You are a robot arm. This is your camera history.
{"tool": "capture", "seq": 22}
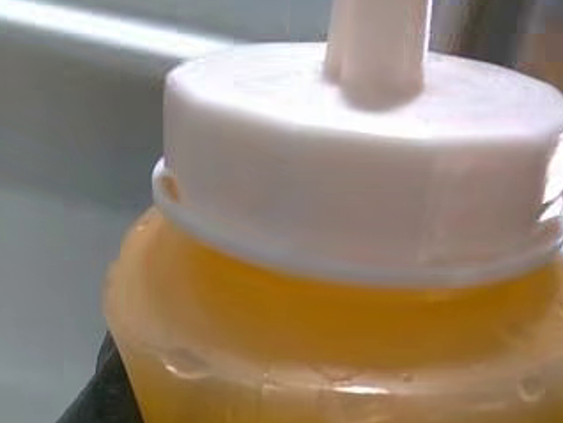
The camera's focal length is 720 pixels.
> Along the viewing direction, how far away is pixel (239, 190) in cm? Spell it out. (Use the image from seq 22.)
six centimetres
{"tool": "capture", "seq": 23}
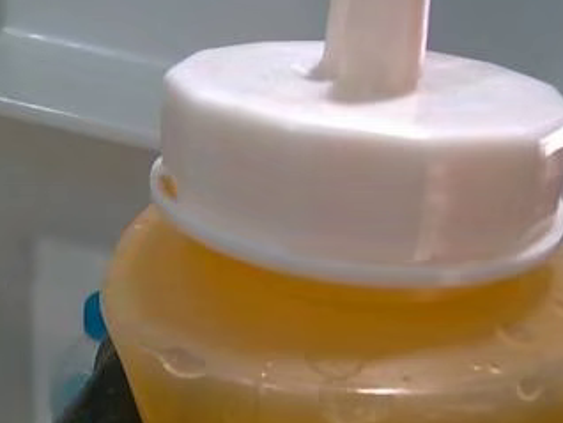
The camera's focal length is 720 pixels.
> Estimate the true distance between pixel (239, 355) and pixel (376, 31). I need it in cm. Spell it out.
three centimetres
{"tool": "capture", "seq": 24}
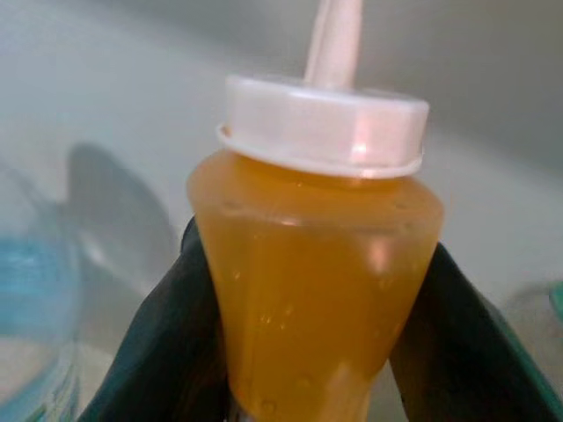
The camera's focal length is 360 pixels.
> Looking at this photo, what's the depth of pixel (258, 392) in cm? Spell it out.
six centimetres
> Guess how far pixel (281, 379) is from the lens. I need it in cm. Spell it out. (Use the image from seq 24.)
six centimetres
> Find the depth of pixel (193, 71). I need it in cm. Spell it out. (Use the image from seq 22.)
seven centimetres
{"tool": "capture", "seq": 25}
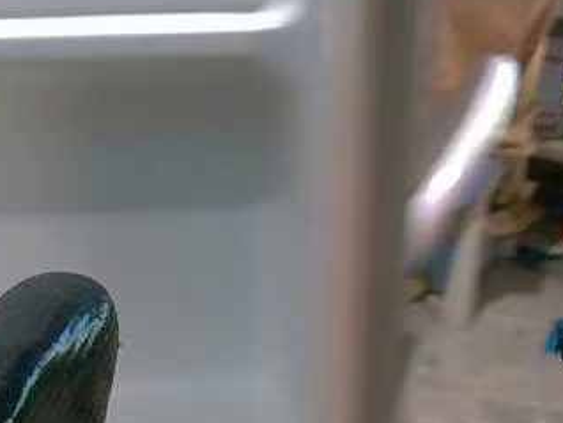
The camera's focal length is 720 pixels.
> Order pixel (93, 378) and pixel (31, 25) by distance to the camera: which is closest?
pixel (93, 378)
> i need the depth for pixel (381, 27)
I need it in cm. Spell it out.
twenty-three centimetres
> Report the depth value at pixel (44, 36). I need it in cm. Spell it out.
twenty-four centimetres
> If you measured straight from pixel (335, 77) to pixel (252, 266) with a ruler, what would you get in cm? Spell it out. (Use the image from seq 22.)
two centimetres
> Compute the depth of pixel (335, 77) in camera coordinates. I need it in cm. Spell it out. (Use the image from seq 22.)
seven centimetres
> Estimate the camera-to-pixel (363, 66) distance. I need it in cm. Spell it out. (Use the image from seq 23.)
six centimetres
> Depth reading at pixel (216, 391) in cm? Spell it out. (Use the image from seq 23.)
five centimetres
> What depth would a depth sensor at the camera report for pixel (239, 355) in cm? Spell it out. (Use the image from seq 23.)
six centimetres
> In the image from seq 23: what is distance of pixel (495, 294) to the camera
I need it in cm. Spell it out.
six centimetres
